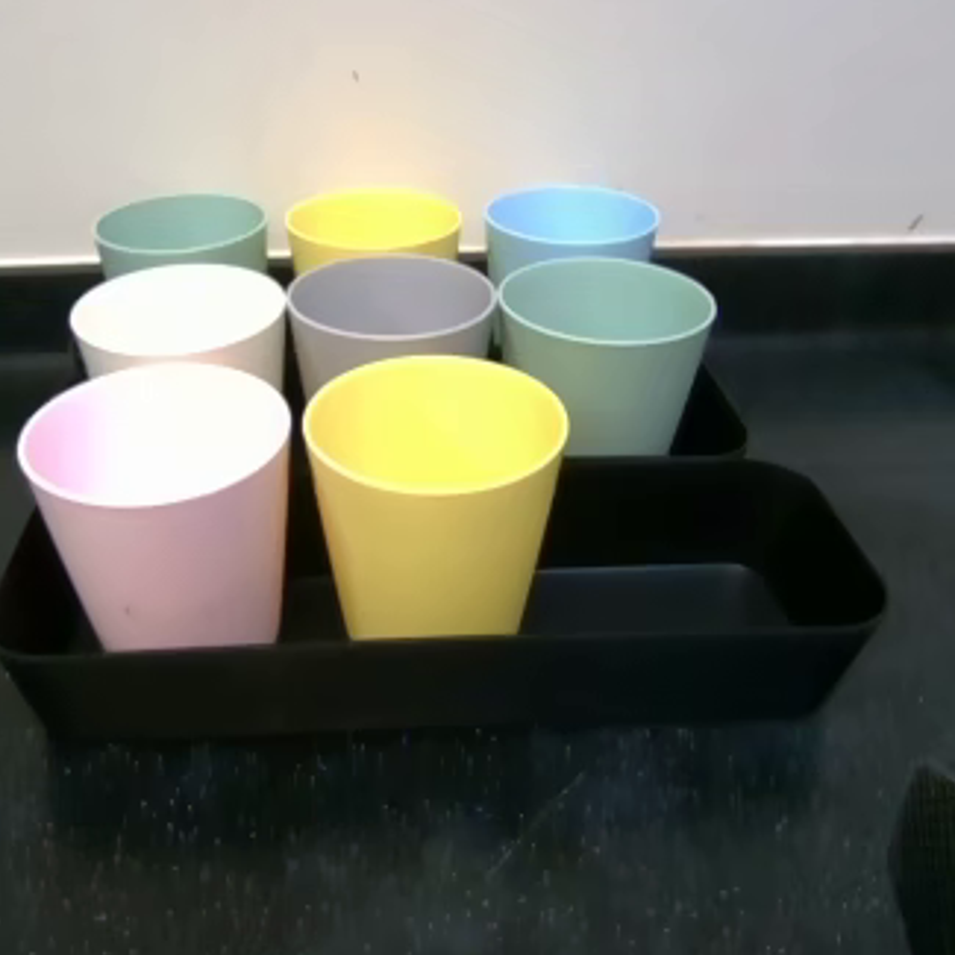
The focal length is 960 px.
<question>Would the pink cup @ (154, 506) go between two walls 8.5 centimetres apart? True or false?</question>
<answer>true</answer>
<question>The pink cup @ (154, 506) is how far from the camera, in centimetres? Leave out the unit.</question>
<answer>23.7</answer>
